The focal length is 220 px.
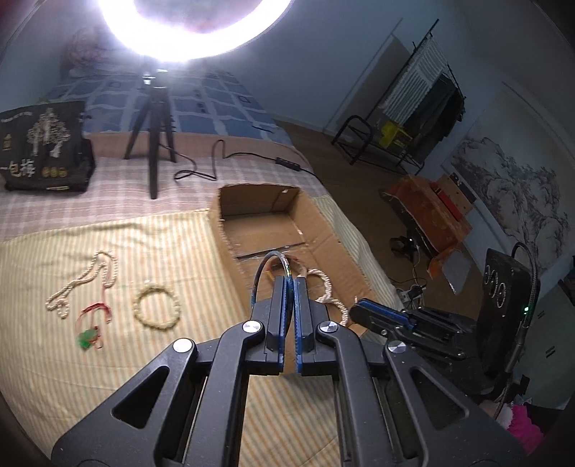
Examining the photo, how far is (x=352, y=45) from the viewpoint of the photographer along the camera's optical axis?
136.8 centimetres

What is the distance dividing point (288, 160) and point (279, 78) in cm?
132.8

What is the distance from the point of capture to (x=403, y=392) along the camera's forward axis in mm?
44

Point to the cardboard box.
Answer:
(230, 248)

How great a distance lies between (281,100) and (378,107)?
0.84m

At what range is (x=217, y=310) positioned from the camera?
0.815 feet

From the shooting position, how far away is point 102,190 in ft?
0.86

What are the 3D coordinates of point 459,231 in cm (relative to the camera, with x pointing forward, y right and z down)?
(131.3, 129.8, 4.2)

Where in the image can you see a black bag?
(43,147)

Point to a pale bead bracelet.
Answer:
(156, 309)

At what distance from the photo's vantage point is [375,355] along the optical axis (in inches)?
2.62

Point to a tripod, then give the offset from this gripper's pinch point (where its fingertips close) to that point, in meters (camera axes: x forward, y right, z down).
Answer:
[155, 119], offset (0.128, -0.197, -0.194)

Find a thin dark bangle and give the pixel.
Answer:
[257, 276]

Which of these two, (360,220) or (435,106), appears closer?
(360,220)

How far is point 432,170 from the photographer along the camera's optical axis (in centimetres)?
269.2

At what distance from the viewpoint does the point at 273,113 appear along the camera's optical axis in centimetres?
173.6

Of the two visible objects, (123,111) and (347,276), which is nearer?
(347,276)

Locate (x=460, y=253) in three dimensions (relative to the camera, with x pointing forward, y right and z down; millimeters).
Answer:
(1884, 1907, 299)

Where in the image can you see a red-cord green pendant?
(88, 338)

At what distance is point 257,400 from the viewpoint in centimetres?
19.2

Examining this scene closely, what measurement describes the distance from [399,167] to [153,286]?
3168 mm

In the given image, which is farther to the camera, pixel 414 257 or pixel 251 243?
pixel 414 257

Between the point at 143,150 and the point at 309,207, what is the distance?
35.2cm
